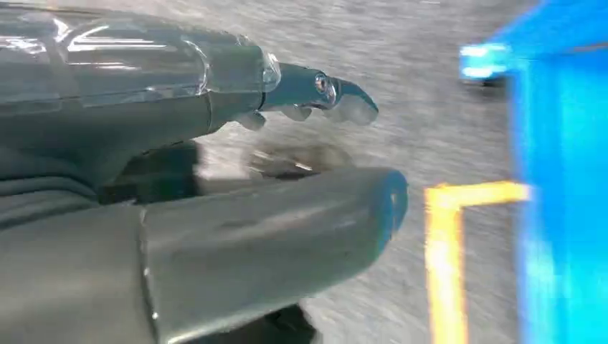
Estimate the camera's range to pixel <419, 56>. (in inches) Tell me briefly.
Roughly 19.6 inches from the viewpoint.
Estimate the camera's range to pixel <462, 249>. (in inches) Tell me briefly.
Roughly 21.1 inches from the viewpoint.
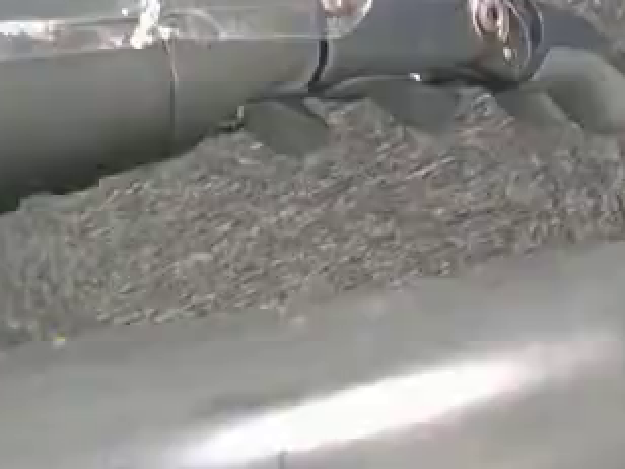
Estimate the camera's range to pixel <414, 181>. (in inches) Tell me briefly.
Roughly 22.7 inches from the viewpoint.
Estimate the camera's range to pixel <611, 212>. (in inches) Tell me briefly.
Roughly 20.1 inches from the viewpoint.
